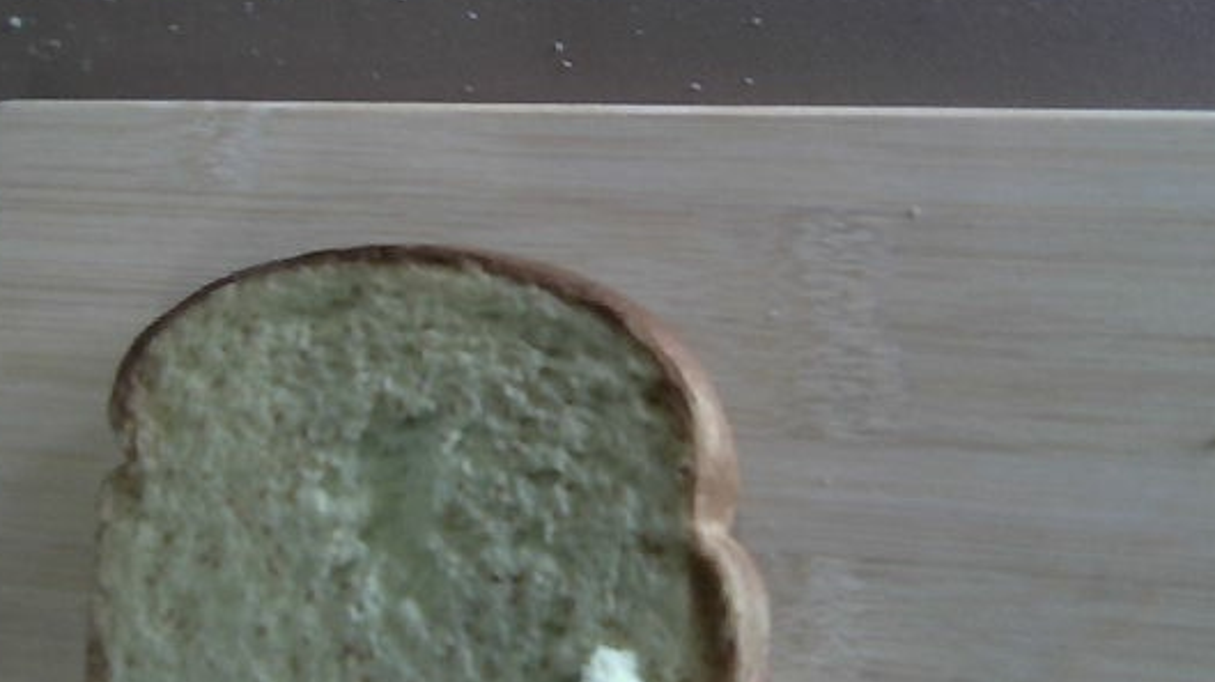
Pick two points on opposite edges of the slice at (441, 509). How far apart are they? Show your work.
Physical size ≈ 9.9 cm
Opposite edges: (102, 509), (731, 509)
Size in the image = 731 - 102 = 629 px
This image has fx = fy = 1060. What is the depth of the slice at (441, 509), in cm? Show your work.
Distance from the camera = focal length × physical size / size in the image = 1060 × 9.9 / 629 = 16.7 cm
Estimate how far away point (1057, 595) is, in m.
0.166
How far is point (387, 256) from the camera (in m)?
0.163
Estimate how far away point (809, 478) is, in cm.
17.3
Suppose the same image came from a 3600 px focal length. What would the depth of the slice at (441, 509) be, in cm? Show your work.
Distance from the camera = focal length × physical size / size in the image = 3600 × 9.9 / 629 = 56.7 cm
